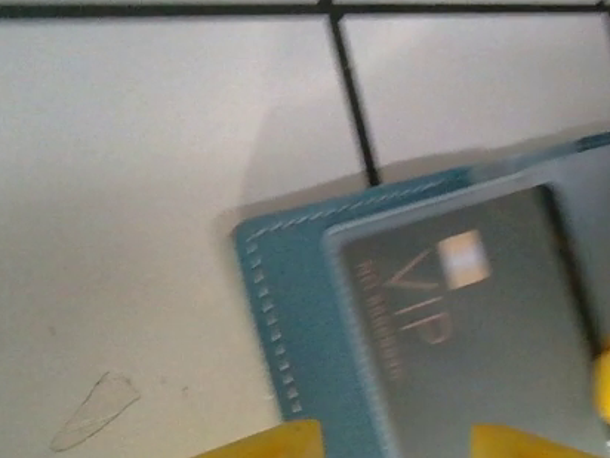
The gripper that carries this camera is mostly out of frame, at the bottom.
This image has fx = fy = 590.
Operator: remaining gripper advance to the grey card marked VIP near [477, 325] (mm)? Format: JSON
Robot: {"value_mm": 41}
Operator: how far is the grey card marked VIP near [477, 325] off the gripper centerline, left or right (mm)? Format: JSON Count right as positive.
Robot: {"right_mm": 19}
